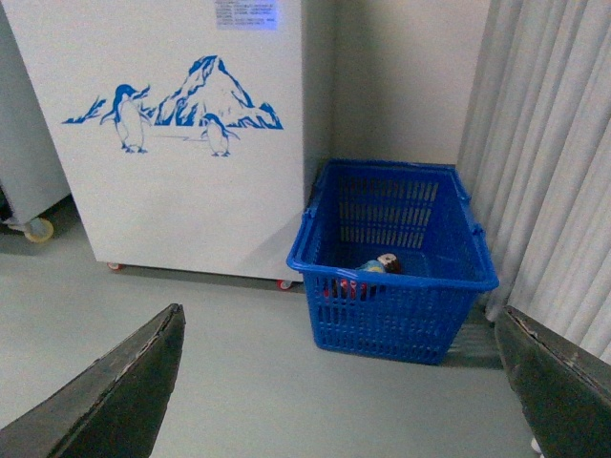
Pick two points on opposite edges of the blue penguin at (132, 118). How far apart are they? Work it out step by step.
Actual span ≈ 8.9 cm
Edges: (105, 114), (150, 122)
Apparent span = √((150 - 105)² + (122 - 114)²) = 46 px
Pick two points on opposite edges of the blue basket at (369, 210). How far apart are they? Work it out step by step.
Actual span ≈ 33.0 cm
Edges: (291, 253), (493, 269)
Apparent span = √((493 - 291)² + (269 - 253)²) = 203 px
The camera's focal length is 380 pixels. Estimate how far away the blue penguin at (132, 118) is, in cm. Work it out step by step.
Distance = focal length × actual span / apparent span = 380 × 8.9 / 46 = 73.5 cm
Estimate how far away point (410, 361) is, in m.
0.752
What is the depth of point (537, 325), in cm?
8.9
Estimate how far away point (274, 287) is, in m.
0.904
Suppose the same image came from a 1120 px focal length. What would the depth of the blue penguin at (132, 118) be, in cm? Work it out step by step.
Distance = focal length × actual span / apparent span = 1120 × 8.9 / 46 = 216.7 cm
